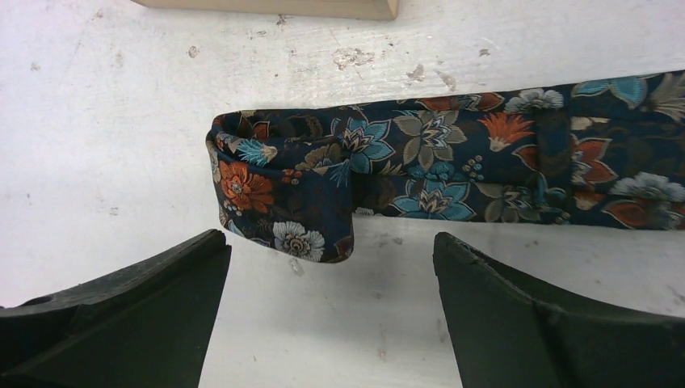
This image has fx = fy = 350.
Figure out the depth difference between the point at x=348, y=68 and the closer point at x=556, y=172
Options: 7.0 cm | 4.0 cm
Answer: 4.0 cm
For this image, determine the depth of the point at x=153, y=335.
Options: 5.4 cm | 9.3 cm
Answer: 9.3 cm
Can you tell how far the point at x=666, y=62 is from the camera?
Options: 22.2 cm | 14.8 cm | 33.3 cm | 9.8 cm
Answer: 14.8 cm
Let me know the depth of the point at x=155, y=109.
Options: 22.7 cm | 8.6 cm | 13.9 cm
Answer: 22.7 cm
Say how much deeper the point at x=146, y=240 sits than the point at x=363, y=146.
Options: 6.8 cm | 3.8 cm
Answer: 6.8 cm
